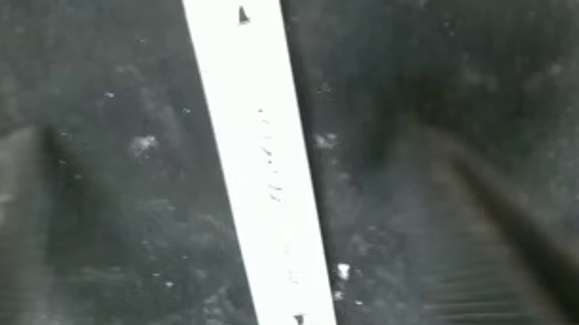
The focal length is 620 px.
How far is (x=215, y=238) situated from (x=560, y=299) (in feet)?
0.222

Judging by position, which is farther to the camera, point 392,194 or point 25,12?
point 392,194

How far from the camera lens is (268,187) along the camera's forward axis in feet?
0.426

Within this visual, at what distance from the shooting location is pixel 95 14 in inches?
4.37

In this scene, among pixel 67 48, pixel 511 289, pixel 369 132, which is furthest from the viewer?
pixel 369 132

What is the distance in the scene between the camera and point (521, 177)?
0.146 meters

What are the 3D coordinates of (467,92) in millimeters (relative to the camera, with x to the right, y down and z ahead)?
(36, -14, 136)

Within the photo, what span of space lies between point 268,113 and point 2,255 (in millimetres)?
59

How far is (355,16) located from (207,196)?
46 mm

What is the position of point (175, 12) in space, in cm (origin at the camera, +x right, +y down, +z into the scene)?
(-2.2, -2.8, 11.5)

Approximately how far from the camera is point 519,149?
143 mm

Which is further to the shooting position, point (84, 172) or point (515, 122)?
point (515, 122)

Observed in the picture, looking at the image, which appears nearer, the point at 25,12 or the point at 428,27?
the point at 25,12

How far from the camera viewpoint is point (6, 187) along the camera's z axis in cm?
9.6

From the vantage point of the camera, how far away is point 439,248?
10.6 centimetres

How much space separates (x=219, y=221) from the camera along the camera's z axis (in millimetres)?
131

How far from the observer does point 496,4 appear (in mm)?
131

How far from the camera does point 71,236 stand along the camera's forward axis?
12.4cm

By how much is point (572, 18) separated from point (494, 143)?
1.12 inches

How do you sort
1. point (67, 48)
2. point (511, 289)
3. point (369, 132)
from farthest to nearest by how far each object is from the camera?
point (369, 132) → point (67, 48) → point (511, 289)

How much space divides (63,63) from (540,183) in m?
0.106

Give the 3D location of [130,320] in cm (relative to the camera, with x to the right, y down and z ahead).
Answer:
(-3.6, 3.5, 13.3)

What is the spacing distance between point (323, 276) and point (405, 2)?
0.060 meters
